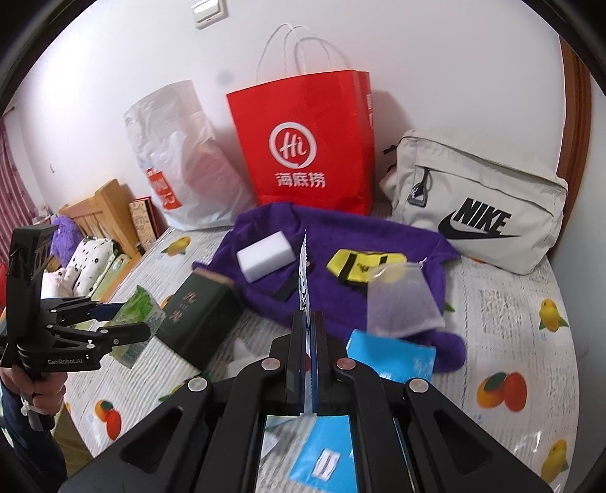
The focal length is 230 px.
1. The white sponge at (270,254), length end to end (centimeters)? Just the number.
8.2
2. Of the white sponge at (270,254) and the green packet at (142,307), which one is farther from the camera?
white sponge
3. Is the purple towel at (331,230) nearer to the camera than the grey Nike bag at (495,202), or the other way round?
grey Nike bag
